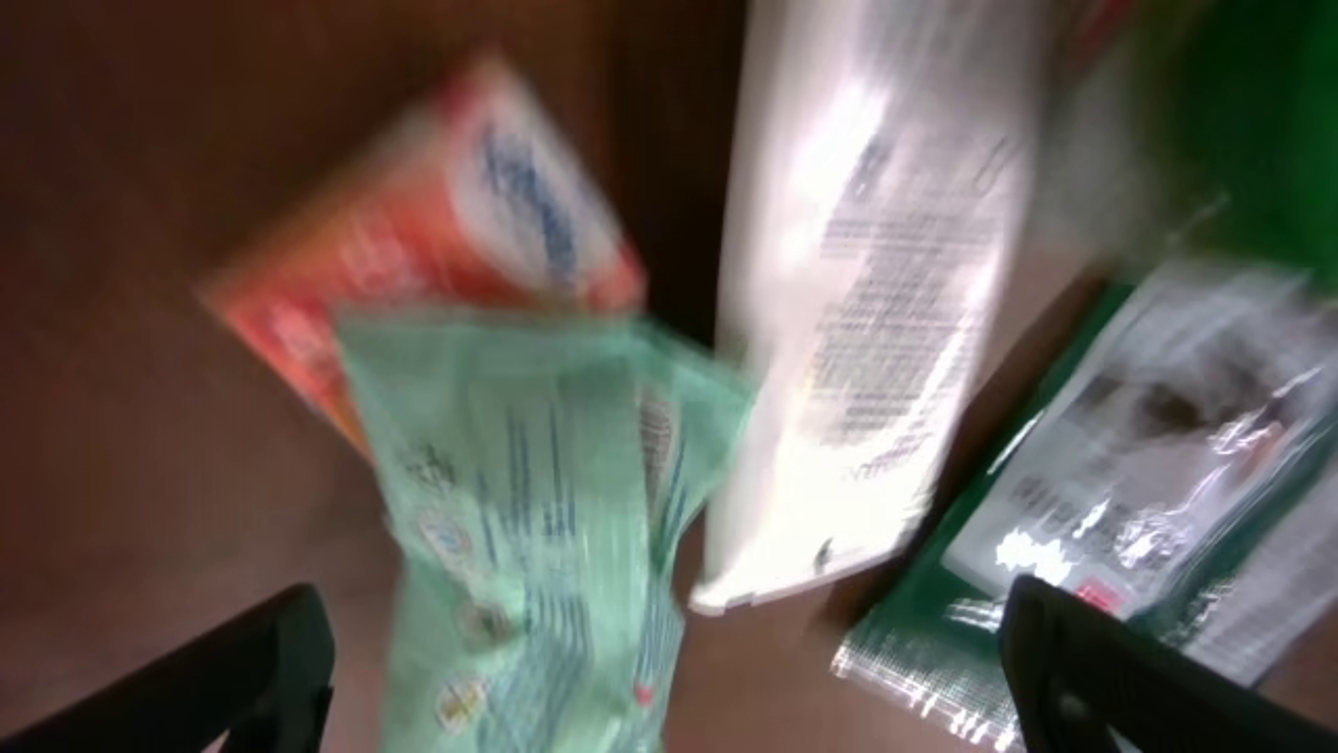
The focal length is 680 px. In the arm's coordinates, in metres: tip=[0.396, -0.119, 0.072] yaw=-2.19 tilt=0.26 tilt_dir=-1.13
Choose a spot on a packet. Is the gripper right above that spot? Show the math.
Packet: pixel (550, 425)
Where the gripper would land: (640, 504)
Gap right in the picture ≈ -0.017 m
Gap up in the picture ≈ 0.016 m
Picture right, in the arm's axes = (cos(yaw), sin(yaw)) = (cos(-2.19), sin(-2.19)) = (-0.580, -0.814)
Picture up, in the arm's axes = (-sin(yaw), cos(yaw)) = (0.814, -0.580)
Move = gap right * picture right + gap up * picture up = -0.017 * (-0.580, -0.814) + 0.016 * (0.814, -0.580) = (0.023, 0.005) m
New position = tip + move = (0.396, -0.119) + (0.023, 0.005) = (0.419, -0.114) m
Length of the move = sqrt(0.023^2 + 0.005^2) = 0.024 m
Lined up (within 0.02 m)? 0.024 >= 0.02, so no
